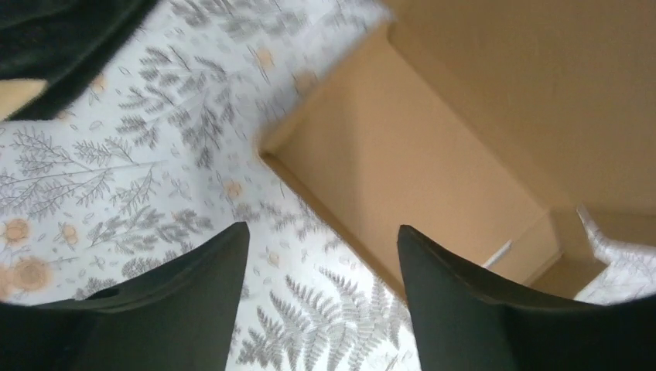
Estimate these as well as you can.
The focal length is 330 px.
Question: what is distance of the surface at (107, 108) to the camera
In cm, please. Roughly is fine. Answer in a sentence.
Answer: The surface at (107, 108) is at a depth of 27 cm.

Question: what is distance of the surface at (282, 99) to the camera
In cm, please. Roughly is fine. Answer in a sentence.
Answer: The surface at (282, 99) is at a depth of 27 cm.

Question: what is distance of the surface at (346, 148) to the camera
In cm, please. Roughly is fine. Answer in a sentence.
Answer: The surface at (346, 148) is at a depth of 27 cm.

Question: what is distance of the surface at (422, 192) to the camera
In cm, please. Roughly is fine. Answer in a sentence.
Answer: The surface at (422, 192) is at a depth of 27 cm.

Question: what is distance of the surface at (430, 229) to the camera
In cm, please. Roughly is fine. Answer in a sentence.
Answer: The surface at (430, 229) is at a depth of 27 cm.

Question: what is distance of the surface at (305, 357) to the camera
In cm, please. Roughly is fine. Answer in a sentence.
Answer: The surface at (305, 357) is at a depth of 28 cm.

